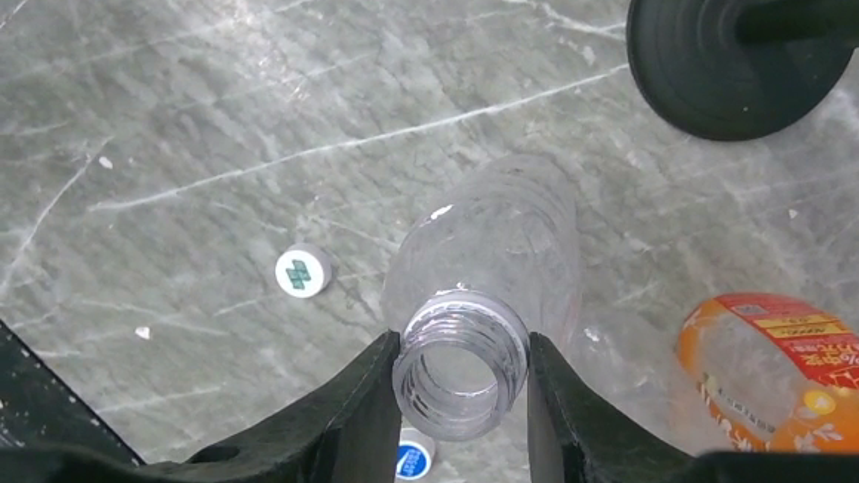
1. Seen from the reverse side of a transparent slide of this photo, which side of the bottle at column 485, row 273 is the white cap at column 304, row 267 on: right or left?
right
2. Suppose the white cap at column 304, row 267 and the bottle at column 485, row 273 were aligned directly in front of the lens, one behind the other. Which would be hidden, the white cap at column 304, row 267 or the bottle at column 485, row 273?
the white cap
3. Mirror the photo across its vertical centre line. From the white cap at column 304, row 267, which way is the bottle at column 485, row 273 now, right or left?
left
4. If the arm drove the camera straight at either of the white cap at column 304, row 267 or the bottle at column 485, row 273 at the same speed, which would leave more time to stop before impact?
the white cap
